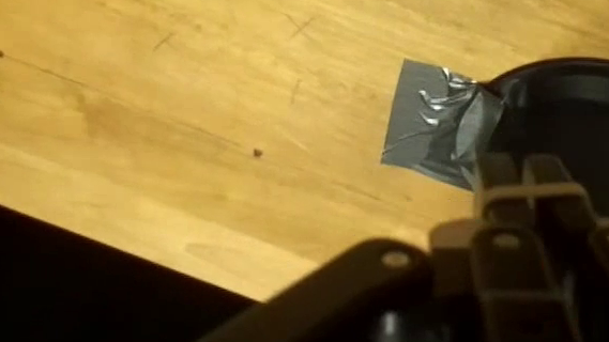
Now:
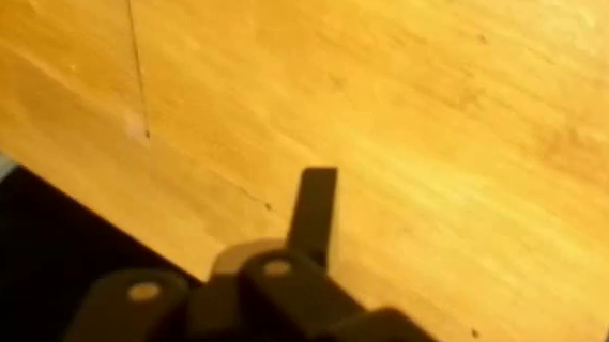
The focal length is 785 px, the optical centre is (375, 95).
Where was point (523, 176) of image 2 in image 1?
out of view
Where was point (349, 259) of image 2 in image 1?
[102, 96]
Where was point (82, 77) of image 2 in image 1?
out of view
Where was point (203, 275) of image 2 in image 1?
out of view
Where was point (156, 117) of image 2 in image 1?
out of view
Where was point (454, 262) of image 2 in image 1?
[224, 68]
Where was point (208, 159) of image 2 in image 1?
out of view
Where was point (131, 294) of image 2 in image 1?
on the gripper
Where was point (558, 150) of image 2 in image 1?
out of view
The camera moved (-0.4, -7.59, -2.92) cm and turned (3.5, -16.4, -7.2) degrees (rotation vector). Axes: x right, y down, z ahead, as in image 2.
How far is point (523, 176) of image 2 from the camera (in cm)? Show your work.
Match in image 1: out of view, so can't triangulate
Depth by eye ≈ 32.6 cm
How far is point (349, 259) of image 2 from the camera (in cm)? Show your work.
Match in image 1: (102, 96)
Lens distortion: small
With the camera's turn undone = (102, 96) rotated by (-3.5, 16.4, 7.2) degrees = (335, 124)
Parallax in y = 124 − 259 = -135 px
Pixels from centre = 124 − 95 = 29 px
Depth = (focal length × move down − pixels from centre × move ahead) / parallax = (785 × (-7.59) − 29 × (-2.92)) / (-135) = (-5958.15 − (-84.68)) / (-135) = -5873.47 / (-135) = 43.5 cm
